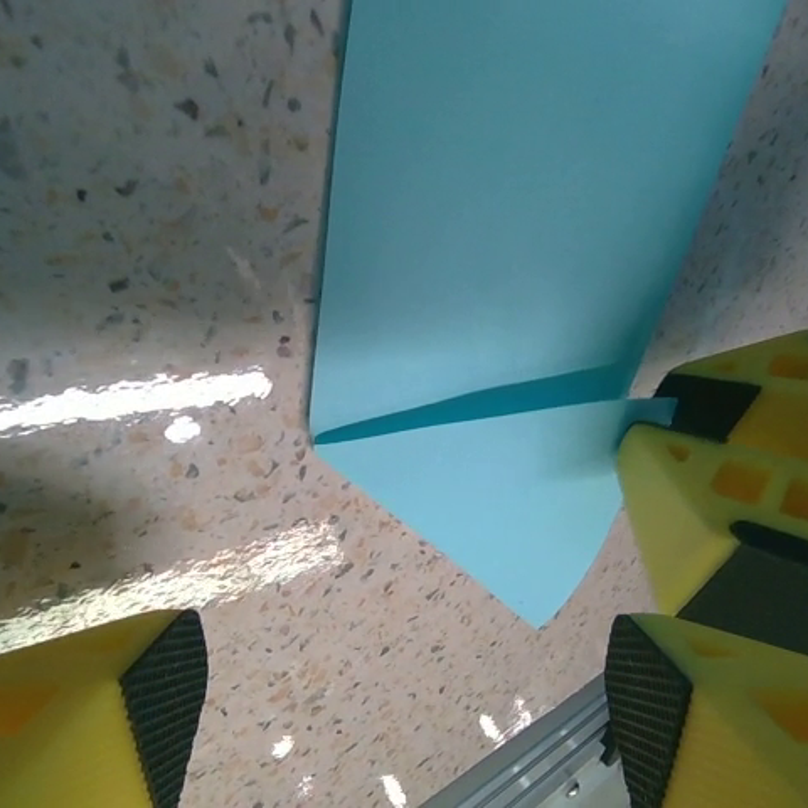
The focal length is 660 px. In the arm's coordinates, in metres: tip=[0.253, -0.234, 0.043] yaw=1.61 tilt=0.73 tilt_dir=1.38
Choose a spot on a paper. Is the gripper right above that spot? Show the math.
Paper: pixel (532, 147)
Spot straight below the gripper: (279, 516)
Gap right in the picture ≈ 0.055 m
Gap up in the picture ≈ 0.053 m
Picture right, in the arm's axes = (cos(yaw), sin(yaw)) = (cos(1.61), sin(1.61)) = (-0.039, 0.999)
Picture up, in the arm's axes = (-sin(yaw), cos(yaw)) = (-0.999, -0.039)
Move = gap right * picture right + gap up * picture up = 0.055 * (-0.039, 0.999) + 0.053 * (-0.999, -0.039) = (-0.055, 0.053) m
Goal = tip + move = (0.253, -0.234) + (-0.055, 0.053) = (0.198, -0.181) m
Distance to move = sqrt((-0.055)^2 + 0.053^2) = 0.076 m
Lined up (within 0.02 m)? 0.076 >= 0.02, so no
